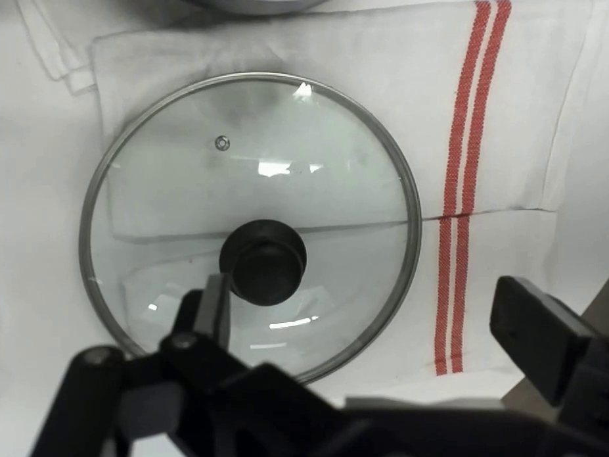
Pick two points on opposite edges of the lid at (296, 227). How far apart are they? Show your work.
True span ≈ 24.6 cm
Endpoints: (87, 194), (418, 247)
Span in the image = √((418 − 87)² + (247 − 194)²) = 335 px
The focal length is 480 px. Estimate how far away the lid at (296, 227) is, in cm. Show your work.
Depth = focal length × true span / span in the image = 480 × 24.6 / 335 = 35.2 cm
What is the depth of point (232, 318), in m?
0.37
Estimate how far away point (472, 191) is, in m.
0.37
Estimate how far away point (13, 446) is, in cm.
38.1
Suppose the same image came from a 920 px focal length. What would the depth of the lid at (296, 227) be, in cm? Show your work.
Depth = focal length × true span / span in the image = 920 × 24.6 / 335 = 67.6 cm
